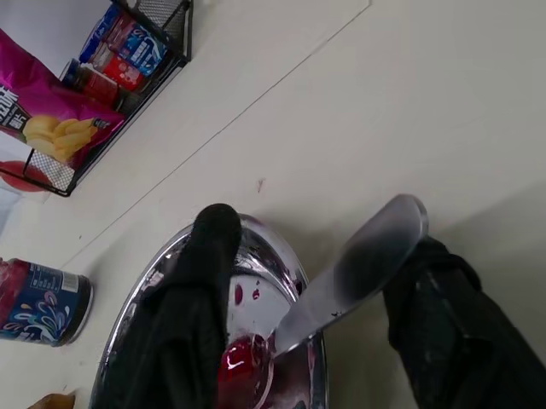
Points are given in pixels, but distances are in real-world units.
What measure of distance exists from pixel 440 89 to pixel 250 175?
4.25 inches

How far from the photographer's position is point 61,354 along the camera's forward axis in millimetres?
281

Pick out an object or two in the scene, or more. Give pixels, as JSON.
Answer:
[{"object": "spoon", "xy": [363, 256]}]

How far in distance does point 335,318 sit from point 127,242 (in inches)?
9.61

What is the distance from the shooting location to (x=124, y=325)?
19.2 centimetres

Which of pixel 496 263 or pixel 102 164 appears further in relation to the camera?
pixel 102 164

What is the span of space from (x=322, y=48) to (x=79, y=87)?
1.299 feet

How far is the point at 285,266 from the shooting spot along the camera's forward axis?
119 mm

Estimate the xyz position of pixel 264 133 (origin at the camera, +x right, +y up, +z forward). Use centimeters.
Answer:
(-0.3, 4.5, 20.9)

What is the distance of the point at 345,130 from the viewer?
16.0cm

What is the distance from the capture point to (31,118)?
0.406 m

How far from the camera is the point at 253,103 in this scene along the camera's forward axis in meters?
0.234

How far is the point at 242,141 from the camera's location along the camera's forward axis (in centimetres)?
22.4

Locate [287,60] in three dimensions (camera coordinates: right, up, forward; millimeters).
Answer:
(12, 98, 226)

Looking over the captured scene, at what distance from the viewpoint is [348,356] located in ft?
0.352

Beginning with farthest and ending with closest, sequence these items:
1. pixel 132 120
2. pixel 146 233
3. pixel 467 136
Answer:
1. pixel 132 120
2. pixel 146 233
3. pixel 467 136

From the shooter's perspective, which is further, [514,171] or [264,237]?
[264,237]

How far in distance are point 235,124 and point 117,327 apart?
15.0cm
